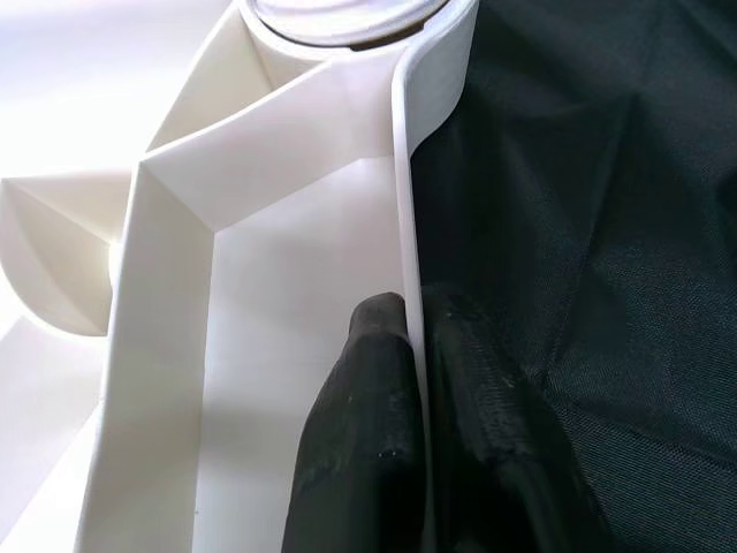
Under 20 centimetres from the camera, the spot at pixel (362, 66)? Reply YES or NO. YES
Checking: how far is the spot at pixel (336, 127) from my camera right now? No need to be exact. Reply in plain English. Approximately 13 centimetres.
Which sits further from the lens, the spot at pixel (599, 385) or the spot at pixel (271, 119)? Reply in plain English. The spot at pixel (271, 119) sits farther back.
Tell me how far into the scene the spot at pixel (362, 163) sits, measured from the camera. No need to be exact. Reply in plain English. Depth: 14 centimetres.
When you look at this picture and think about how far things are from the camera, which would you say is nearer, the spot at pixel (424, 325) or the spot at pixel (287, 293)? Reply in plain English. Closer: the spot at pixel (424, 325)
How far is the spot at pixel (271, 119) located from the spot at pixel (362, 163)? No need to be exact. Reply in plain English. 3 centimetres or so.
